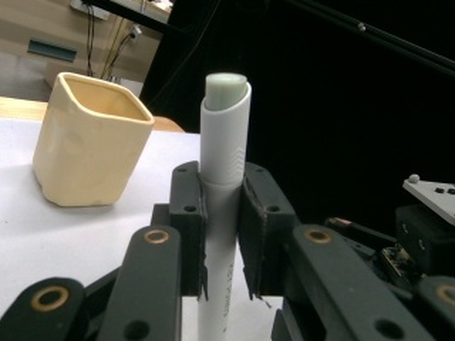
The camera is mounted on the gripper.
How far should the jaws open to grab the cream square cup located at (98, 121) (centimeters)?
around 9.6 centimeters
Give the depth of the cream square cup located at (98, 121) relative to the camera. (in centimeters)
around 25.2 centimeters
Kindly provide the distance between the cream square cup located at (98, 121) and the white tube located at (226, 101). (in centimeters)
around 18.9 centimeters
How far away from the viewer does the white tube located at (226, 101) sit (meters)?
around 0.083 meters
